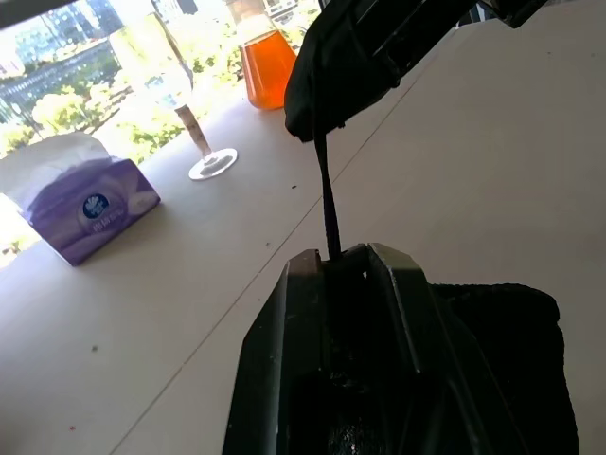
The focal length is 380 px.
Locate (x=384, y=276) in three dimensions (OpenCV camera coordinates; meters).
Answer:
(0.017, 0.010, 0.077)

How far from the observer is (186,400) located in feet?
0.657

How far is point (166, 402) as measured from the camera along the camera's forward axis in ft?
0.668

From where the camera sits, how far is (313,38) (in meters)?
0.108

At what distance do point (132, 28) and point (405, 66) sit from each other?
1.184 feet

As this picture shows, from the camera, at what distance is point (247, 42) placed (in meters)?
0.493

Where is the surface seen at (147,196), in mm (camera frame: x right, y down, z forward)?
(-176, -36, 419)

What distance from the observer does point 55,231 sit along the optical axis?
1.214 feet

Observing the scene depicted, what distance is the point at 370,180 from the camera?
0.997 feet

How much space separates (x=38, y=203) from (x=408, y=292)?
15.62 inches

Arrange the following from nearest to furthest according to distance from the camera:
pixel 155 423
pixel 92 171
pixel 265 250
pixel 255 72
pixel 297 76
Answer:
pixel 297 76, pixel 155 423, pixel 265 250, pixel 92 171, pixel 255 72

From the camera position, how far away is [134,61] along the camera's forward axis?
378mm

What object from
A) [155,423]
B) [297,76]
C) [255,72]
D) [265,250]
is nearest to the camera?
[297,76]

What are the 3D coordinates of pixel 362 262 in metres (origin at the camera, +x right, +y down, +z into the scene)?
(0.014, 0.008, 0.092)

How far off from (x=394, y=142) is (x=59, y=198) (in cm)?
32.7

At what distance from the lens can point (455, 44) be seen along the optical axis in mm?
474

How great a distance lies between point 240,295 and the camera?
0.826ft

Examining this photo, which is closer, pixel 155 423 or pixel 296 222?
pixel 155 423

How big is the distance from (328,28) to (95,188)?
13.91 inches

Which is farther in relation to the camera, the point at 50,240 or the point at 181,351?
the point at 50,240

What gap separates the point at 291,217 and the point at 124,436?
0.181m

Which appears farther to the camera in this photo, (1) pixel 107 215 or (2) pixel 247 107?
(2) pixel 247 107

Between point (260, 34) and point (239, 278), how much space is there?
1.208ft
